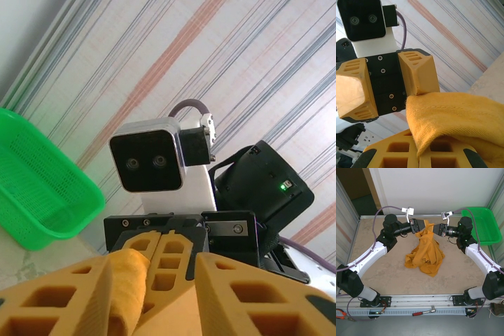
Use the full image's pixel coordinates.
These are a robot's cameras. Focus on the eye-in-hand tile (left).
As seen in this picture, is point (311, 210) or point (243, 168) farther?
point (311, 210)

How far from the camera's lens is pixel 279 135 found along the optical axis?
63.8 centimetres

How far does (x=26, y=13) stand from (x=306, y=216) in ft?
2.698

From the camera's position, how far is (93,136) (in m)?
0.705

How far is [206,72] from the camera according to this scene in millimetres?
635

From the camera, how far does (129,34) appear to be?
2.105 feet

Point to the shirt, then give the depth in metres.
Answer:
(125,280), 0.108 metres

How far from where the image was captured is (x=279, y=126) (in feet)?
2.081

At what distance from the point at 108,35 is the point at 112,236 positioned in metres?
0.601

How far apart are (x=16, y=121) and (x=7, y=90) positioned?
0.302ft

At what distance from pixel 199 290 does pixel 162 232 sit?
2.80 inches

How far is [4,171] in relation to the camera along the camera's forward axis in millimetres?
648

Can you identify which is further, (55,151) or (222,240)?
(55,151)

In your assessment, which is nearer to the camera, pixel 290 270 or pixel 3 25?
pixel 290 270

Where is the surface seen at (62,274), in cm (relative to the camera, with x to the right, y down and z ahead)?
(-3.0, 3.0, 7.5)

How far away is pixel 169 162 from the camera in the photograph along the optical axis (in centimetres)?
16.4

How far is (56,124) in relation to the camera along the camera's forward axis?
714mm

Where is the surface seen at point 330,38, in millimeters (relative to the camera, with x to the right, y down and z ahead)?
(338, -270, 587)
